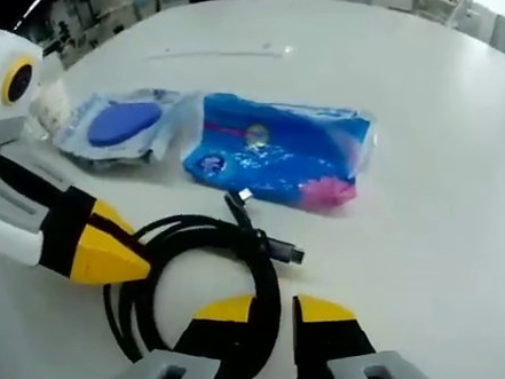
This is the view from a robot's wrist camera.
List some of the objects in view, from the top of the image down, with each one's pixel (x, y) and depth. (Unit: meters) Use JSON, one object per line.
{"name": "blue plastic packet", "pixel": [137, 127], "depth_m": 0.212}
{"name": "blue plastic packet", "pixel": [310, 158], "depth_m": 0.177}

